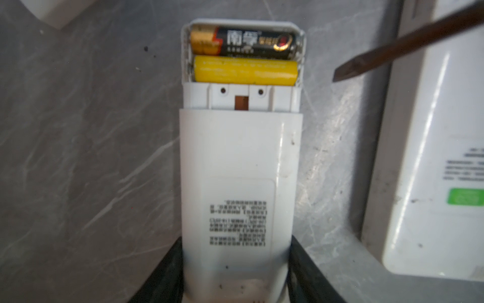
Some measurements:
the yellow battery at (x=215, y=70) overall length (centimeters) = 4
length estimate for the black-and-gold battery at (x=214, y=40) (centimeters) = 4
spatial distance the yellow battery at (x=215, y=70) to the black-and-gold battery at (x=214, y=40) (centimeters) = 1
